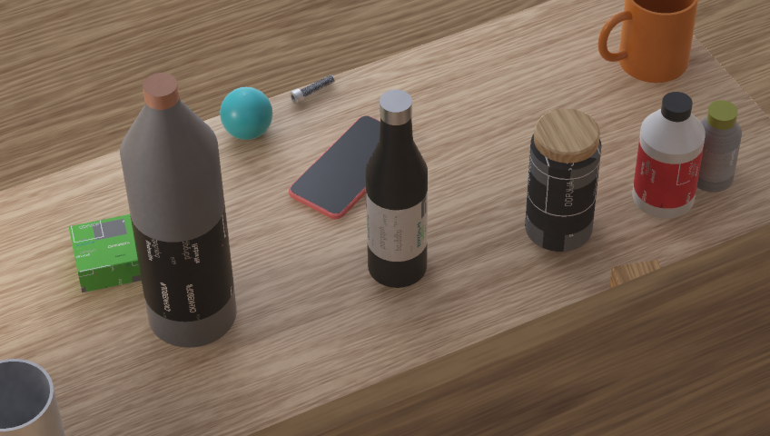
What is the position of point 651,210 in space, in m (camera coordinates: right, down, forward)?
(0.276, -0.008, 1.875)

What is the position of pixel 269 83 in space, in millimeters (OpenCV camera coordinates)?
(-209, -243, 3270)

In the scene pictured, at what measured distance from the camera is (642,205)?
74.05 inches

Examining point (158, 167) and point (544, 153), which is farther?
point (544, 153)

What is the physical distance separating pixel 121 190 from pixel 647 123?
554 millimetres

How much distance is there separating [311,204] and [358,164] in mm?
74

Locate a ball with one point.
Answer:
(246,113)

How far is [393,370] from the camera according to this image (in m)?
1.749

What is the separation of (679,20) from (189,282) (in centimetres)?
62.3

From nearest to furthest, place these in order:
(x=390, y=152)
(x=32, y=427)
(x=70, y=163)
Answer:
(x=32, y=427)
(x=390, y=152)
(x=70, y=163)

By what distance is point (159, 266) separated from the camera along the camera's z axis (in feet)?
5.534

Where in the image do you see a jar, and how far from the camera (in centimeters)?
(562, 180), 176.4 centimeters

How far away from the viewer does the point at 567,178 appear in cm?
176.2

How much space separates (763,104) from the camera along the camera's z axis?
10.555 ft

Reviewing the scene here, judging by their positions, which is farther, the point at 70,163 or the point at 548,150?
the point at 70,163

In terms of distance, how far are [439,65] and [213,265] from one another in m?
0.457

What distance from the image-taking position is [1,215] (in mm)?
1891

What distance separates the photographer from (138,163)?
160.0 centimetres

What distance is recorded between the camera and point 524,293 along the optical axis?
1.812 metres
